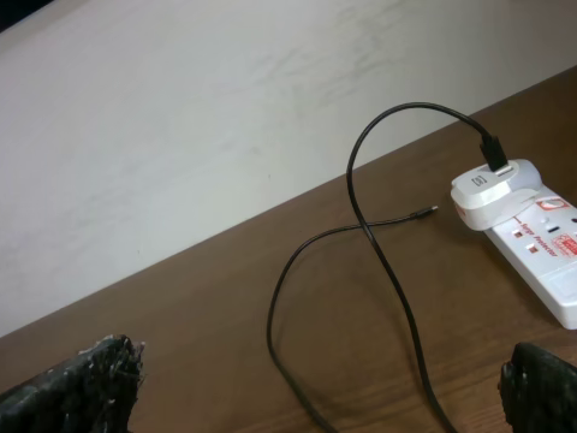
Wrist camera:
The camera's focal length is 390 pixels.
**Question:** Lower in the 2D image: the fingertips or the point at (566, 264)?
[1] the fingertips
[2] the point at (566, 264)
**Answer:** 1

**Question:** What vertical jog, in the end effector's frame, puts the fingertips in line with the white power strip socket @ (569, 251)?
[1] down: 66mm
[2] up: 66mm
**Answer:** 1

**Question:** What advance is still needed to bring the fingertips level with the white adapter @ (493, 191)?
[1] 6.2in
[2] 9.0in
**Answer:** 2

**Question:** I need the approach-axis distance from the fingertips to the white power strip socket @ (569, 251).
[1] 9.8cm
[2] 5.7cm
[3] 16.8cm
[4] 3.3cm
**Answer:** 3

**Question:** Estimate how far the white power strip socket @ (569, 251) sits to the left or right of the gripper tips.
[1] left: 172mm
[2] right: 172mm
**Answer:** 2

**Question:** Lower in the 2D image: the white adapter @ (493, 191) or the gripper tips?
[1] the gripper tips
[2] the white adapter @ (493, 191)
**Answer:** 1

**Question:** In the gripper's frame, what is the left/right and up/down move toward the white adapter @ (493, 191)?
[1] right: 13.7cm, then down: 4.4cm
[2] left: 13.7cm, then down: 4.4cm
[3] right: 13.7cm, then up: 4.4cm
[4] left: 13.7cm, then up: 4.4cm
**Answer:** 1

